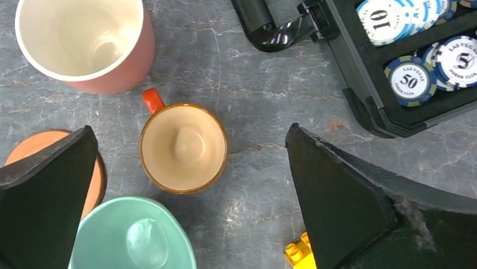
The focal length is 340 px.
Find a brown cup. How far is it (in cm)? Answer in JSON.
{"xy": [183, 146], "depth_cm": 29.5}
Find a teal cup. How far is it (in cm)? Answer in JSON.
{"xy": [132, 246], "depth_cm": 28.5}
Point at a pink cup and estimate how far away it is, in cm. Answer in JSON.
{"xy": [83, 24], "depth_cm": 28.1}
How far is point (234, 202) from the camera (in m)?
0.291
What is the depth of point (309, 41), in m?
0.310
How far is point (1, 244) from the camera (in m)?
0.076
